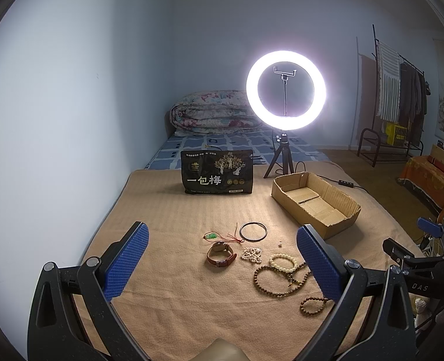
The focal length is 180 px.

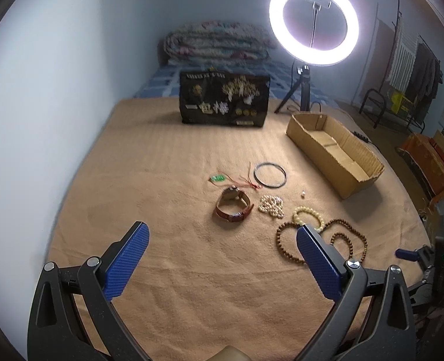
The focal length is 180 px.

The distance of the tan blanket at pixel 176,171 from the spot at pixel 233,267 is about 21.3 centimetres.
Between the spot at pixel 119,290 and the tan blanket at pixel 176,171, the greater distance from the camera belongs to the tan blanket at pixel 176,171.
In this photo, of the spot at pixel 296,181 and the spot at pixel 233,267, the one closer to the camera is the spot at pixel 233,267.
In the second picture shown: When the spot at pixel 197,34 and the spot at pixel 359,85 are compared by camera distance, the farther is the spot at pixel 359,85.
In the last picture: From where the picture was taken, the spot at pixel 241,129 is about 46.4 centimetres away.
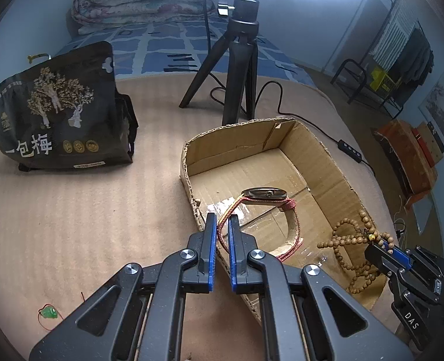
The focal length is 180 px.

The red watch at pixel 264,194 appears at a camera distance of 11.5 centimetres.
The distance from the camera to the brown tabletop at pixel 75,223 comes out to 14.9 centimetres.
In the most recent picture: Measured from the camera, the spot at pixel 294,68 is 50.2 centimetres away.
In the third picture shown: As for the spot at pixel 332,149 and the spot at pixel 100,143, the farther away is the spot at pixel 332,149.
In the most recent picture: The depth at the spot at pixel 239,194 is 20.8 centimetres.
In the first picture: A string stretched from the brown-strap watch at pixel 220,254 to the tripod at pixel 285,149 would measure 39.5 centimetres.
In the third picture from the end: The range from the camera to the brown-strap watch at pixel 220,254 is 38.1 centimetres.
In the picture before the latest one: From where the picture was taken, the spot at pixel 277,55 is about 134.8 centimetres away.
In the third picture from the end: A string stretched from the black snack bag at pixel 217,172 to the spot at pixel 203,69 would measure 133.9 centimetres.
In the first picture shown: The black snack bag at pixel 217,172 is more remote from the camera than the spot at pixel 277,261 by 22.4 centimetres.
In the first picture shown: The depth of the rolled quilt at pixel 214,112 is 121.7 centimetres.
